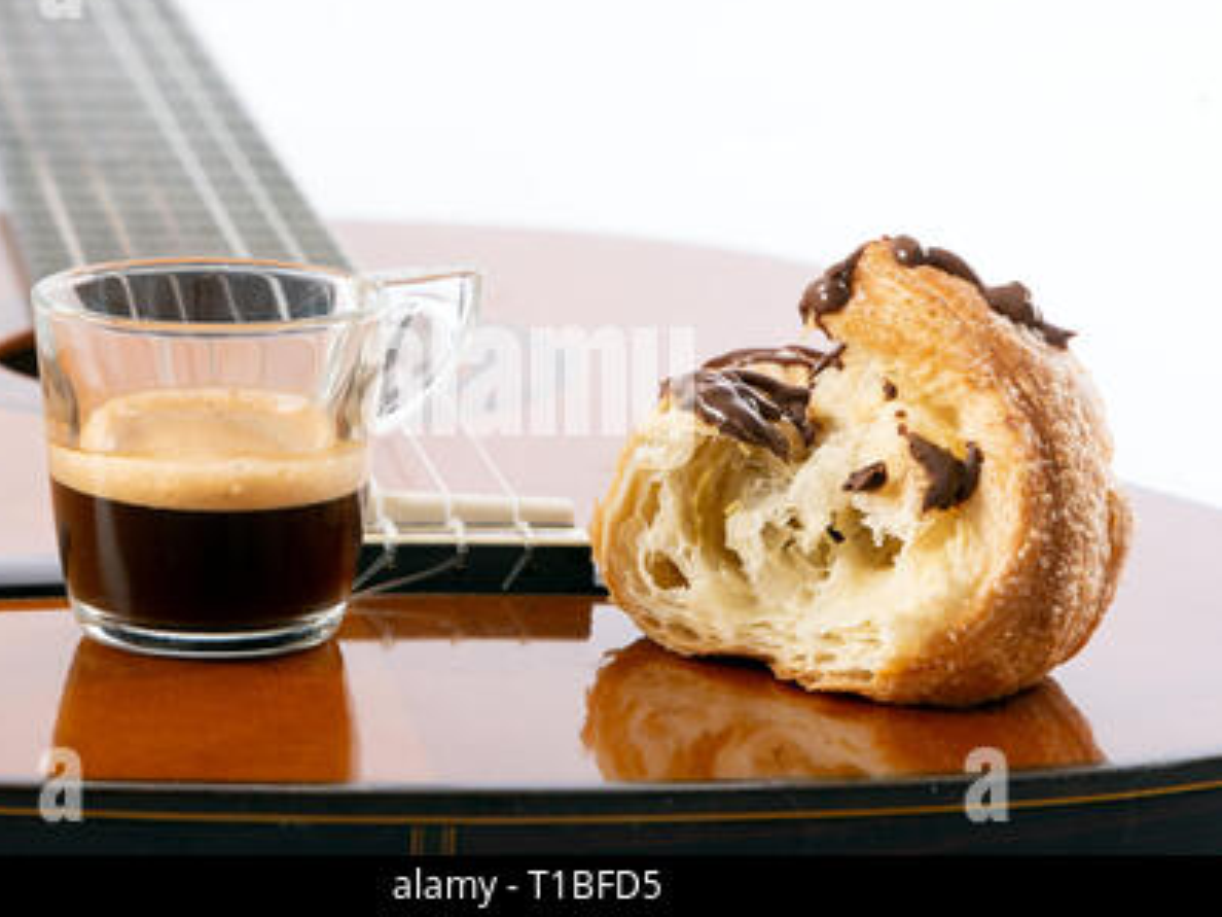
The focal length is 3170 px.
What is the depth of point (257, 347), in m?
0.569
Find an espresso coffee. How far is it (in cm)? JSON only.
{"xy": [208, 510], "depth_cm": 56.2}
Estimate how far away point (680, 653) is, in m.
0.576
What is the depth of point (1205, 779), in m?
0.537
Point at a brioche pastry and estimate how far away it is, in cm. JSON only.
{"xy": [874, 492], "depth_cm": 55.5}
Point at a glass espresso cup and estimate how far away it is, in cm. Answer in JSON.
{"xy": [226, 439], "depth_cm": 57.1}
